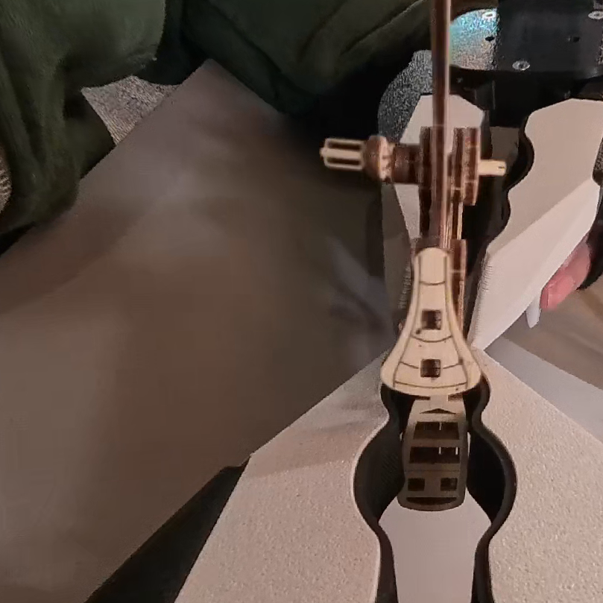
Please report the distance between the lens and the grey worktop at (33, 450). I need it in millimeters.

185 millimeters or so.

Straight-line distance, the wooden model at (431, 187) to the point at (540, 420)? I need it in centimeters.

Looks like 5.1 centimeters.

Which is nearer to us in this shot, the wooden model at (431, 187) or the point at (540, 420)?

the point at (540, 420)

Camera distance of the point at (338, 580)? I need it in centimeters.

It's roughly 7.2 centimeters from the lens.

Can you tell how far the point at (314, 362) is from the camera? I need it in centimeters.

Looks like 23.5 centimeters.

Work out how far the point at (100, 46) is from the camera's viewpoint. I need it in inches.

That's 8.9 inches.

